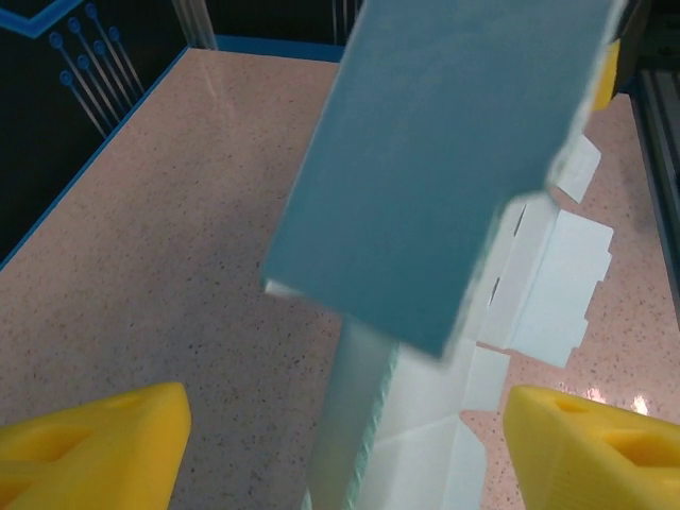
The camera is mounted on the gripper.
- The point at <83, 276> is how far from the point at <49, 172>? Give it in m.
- 0.177 m
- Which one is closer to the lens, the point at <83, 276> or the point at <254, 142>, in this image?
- the point at <83, 276>
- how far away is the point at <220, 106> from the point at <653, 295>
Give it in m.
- 0.593 m
